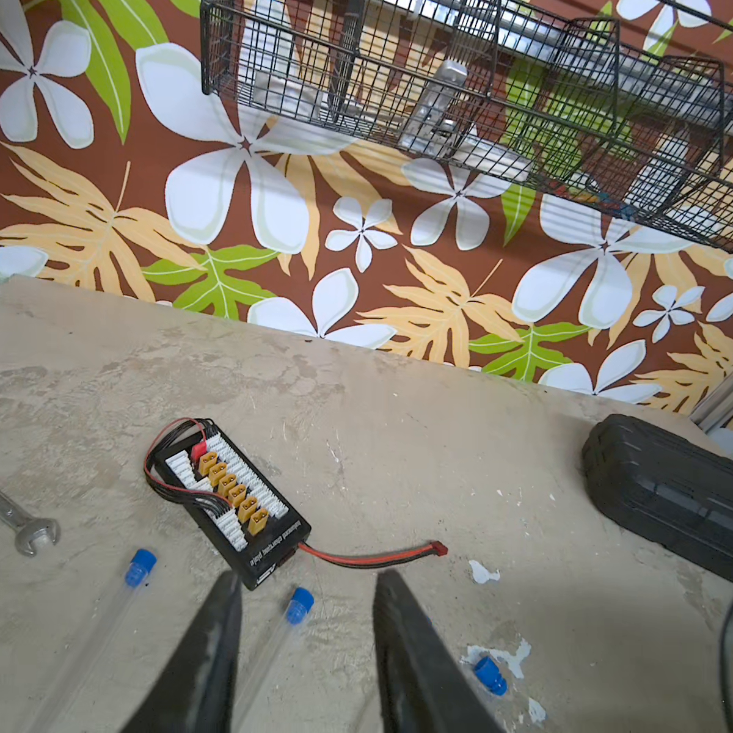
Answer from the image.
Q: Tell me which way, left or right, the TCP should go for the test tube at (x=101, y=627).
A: Left.
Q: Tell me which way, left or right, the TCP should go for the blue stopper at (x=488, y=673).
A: Right.
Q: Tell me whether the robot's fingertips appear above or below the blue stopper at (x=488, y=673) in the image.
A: In the image, the robot's fingertips are above the blue stopper at (x=488, y=673).
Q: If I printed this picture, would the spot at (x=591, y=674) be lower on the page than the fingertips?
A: Yes.
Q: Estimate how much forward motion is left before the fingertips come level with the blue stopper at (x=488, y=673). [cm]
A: Estimated 11.1 cm.
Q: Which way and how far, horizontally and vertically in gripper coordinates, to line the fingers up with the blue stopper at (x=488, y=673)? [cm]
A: It's 13.2 cm right and 24.1 cm down in the gripper's frame.
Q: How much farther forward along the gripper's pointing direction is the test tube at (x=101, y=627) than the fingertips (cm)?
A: The test tube at (x=101, y=627) is 10.7 cm ahead.
